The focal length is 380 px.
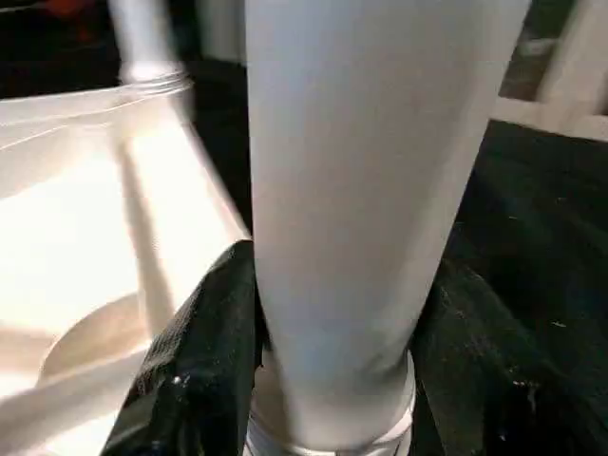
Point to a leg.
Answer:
[367, 189]

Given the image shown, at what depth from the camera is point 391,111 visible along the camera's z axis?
4.8 centimetres

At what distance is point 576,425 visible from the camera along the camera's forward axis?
47 millimetres
